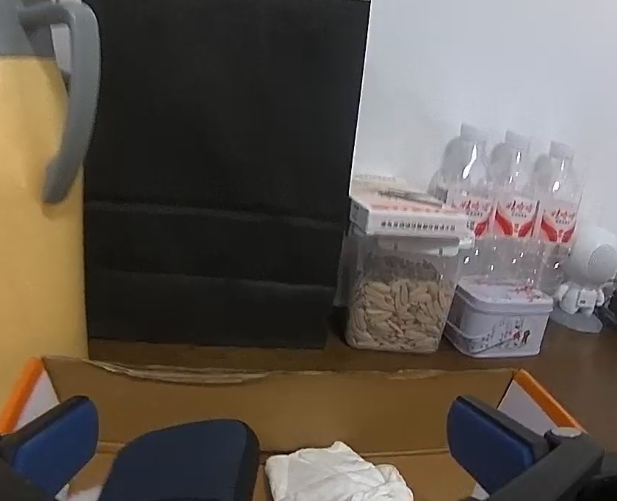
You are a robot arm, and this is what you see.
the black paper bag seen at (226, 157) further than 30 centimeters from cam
Yes.
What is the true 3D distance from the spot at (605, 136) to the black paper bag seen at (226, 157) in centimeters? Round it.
52
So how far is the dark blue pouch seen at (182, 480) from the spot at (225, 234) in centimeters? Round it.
30
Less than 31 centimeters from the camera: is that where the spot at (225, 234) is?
No.
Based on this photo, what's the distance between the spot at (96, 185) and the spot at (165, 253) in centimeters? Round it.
9
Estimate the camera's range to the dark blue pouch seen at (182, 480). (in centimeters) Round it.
21
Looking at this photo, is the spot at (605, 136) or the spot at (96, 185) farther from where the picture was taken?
spot at (605, 136)
